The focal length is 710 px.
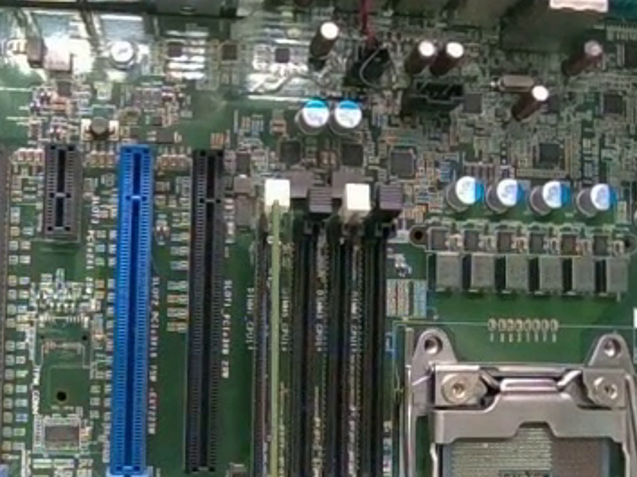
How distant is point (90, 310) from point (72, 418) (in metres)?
0.031

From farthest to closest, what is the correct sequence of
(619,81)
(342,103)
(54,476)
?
(619,81) > (342,103) > (54,476)

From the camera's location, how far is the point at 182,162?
209mm

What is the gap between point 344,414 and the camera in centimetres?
20.5

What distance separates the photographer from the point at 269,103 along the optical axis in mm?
216

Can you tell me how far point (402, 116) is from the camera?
0.733ft

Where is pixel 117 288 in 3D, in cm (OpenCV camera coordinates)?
(-5.6, 1.4, 19.3)

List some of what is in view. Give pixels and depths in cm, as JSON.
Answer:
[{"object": "ram", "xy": [265, 371], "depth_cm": 20.2}]

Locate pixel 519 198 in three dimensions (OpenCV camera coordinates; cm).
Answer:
(6.1, -1.2, 22.6)

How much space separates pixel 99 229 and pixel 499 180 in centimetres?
12.0

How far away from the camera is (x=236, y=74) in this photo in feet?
0.708

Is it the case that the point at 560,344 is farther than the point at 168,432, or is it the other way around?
the point at 560,344

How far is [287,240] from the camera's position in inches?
8.18

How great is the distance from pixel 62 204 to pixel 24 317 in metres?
0.034

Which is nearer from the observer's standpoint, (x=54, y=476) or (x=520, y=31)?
(x=54, y=476)

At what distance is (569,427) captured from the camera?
0.698ft

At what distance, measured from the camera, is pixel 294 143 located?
0.216 metres

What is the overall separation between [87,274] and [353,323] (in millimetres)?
79
